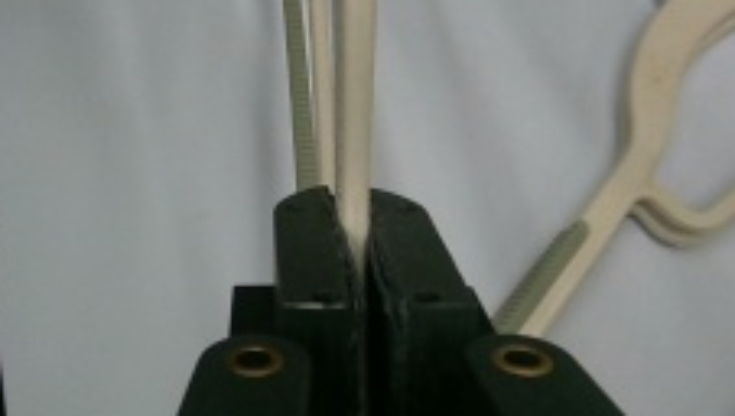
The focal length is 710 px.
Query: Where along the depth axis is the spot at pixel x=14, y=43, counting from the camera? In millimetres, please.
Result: Somewhere near 254 millimeters.
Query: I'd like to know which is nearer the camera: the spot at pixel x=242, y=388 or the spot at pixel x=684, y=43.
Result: The spot at pixel x=242, y=388 is the nearer one.
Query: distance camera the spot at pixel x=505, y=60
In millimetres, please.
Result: About 266 millimeters.
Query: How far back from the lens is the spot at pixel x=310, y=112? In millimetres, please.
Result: Approximately 249 millimeters.
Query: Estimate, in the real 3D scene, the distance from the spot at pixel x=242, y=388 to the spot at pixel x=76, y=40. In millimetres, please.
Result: 228 millimeters or so.
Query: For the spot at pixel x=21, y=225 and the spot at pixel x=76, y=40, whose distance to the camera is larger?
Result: The spot at pixel x=76, y=40 is farther.
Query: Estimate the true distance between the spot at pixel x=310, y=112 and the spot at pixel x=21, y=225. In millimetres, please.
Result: About 106 millimeters apart.
